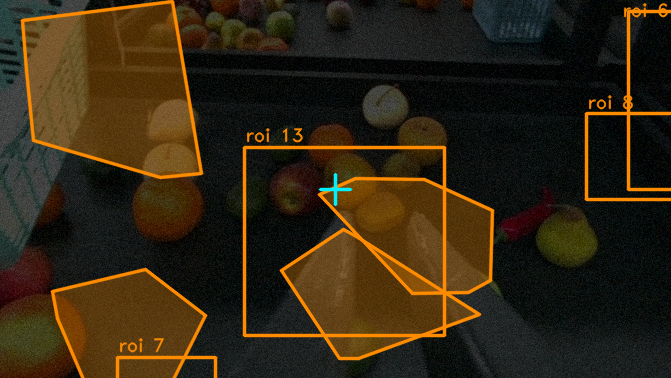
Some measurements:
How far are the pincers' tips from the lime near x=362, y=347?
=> 16.8 inches.
